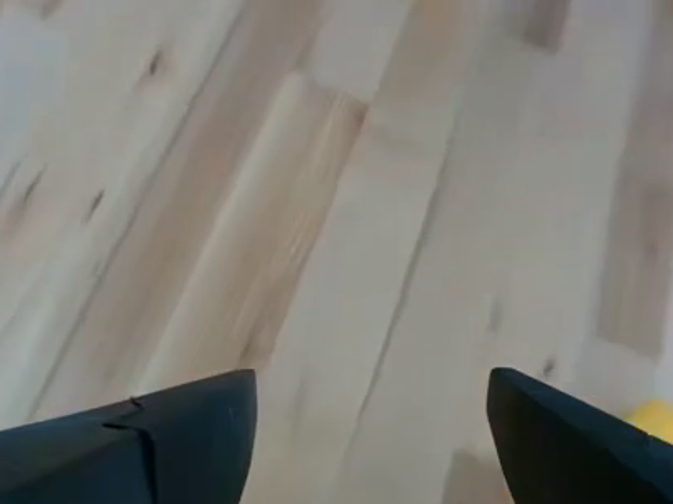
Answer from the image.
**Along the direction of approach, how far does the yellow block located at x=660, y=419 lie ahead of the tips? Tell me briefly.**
98 mm or so.

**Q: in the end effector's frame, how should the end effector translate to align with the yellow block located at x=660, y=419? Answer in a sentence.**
Move 132 mm right and 68 mm down to align with the yellow block located at x=660, y=419.

